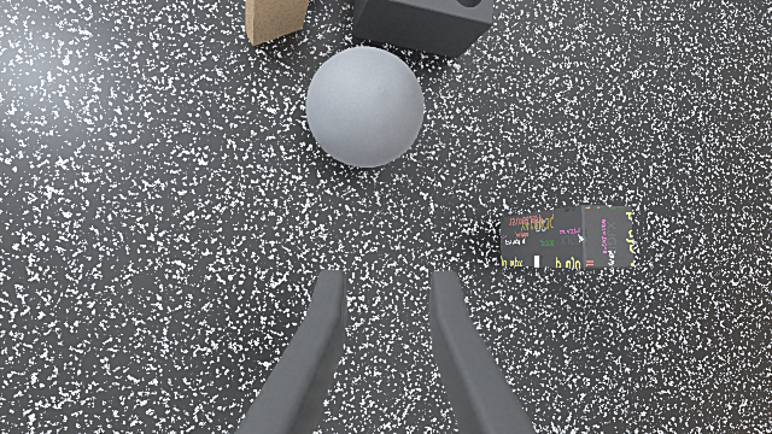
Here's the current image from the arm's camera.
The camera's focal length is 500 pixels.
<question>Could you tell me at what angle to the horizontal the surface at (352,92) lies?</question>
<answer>Roughly 23 deg</answer>
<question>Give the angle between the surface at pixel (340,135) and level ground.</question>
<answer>Roughly 56 deg</answer>
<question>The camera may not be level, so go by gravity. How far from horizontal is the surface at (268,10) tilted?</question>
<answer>Roughly 90 deg</answer>
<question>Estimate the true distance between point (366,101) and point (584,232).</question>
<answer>Roughly 11 centimetres</answer>
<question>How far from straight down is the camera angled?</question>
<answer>Roughly 16 deg</answer>
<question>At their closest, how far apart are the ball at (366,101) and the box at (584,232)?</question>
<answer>Roughly 7 centimetres</answer>
